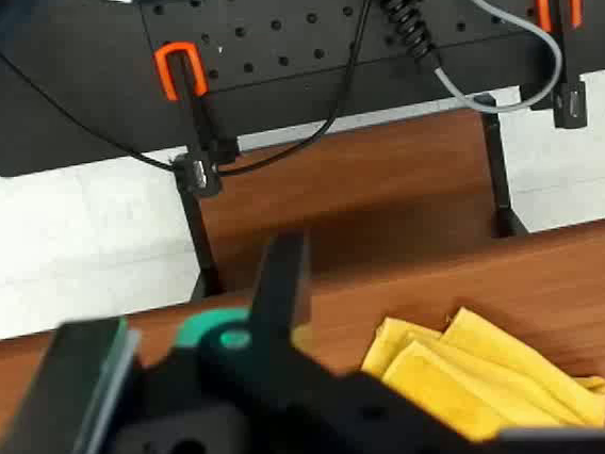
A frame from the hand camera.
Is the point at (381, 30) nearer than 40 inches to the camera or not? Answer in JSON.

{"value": true}

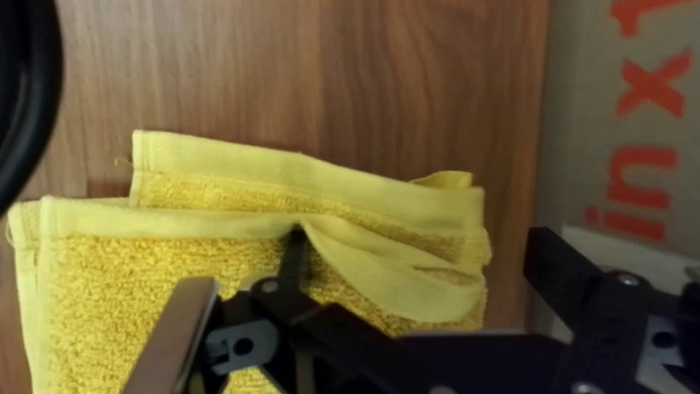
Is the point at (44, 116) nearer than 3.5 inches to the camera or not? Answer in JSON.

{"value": false}

